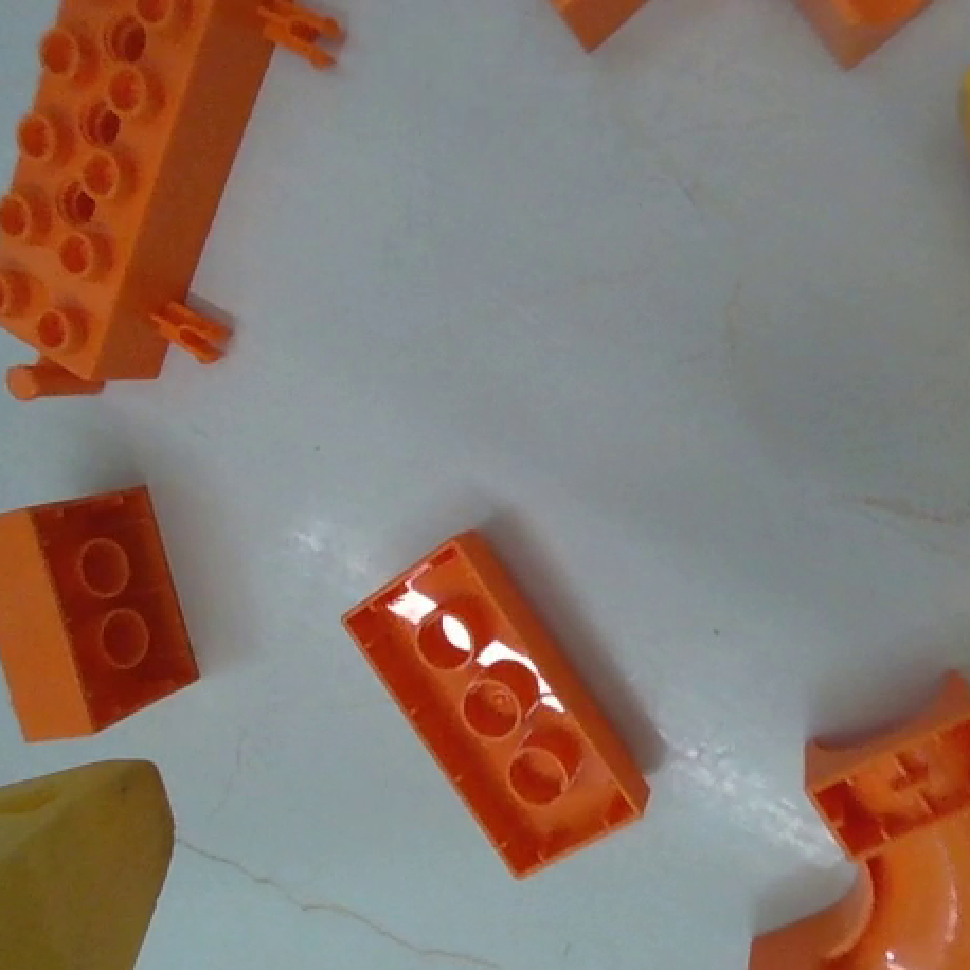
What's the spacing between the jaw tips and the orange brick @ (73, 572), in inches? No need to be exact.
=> 5
